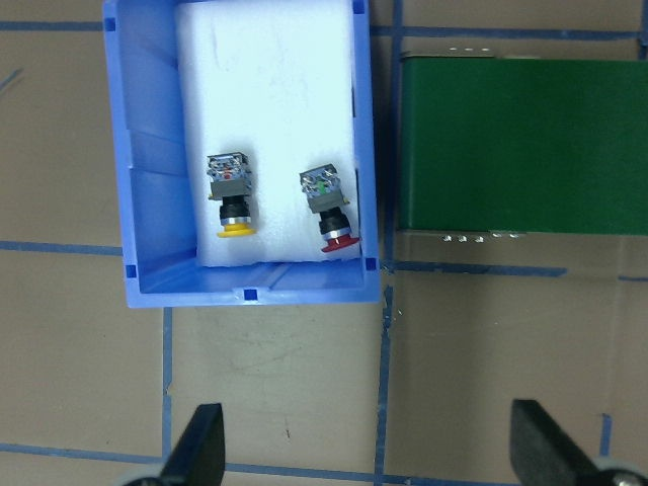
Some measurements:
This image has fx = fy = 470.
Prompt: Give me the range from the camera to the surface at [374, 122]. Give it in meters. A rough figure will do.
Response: 0.48

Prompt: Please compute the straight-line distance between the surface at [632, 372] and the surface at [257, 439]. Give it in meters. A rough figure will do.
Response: 0.41

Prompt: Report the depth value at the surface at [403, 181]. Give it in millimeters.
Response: 424

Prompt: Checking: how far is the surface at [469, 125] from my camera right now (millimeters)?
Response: 410

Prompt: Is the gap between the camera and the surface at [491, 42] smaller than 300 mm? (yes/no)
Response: no

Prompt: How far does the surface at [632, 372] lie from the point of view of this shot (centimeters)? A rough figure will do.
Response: 50

